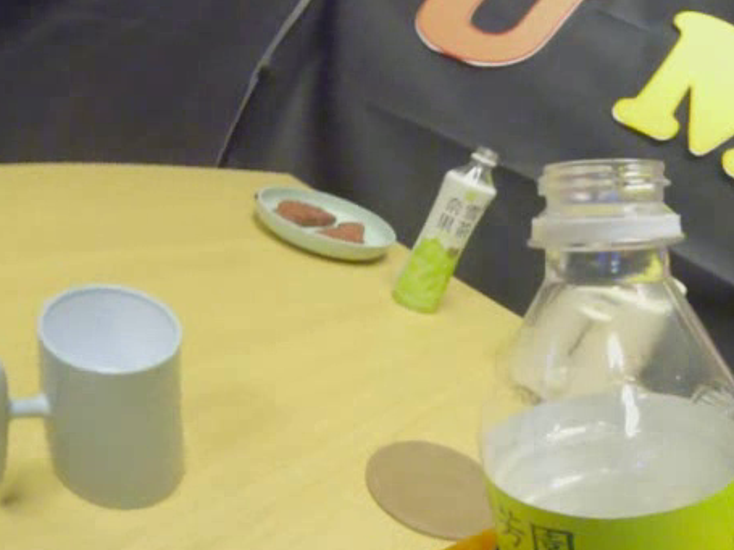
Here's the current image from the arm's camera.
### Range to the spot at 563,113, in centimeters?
~75 centimeters

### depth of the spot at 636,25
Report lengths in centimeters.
~69 centimeters

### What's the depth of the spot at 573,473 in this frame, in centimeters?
~9 centimeters

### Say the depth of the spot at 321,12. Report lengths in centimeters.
~102 centimeters

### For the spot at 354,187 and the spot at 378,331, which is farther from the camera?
The spot at 354,187

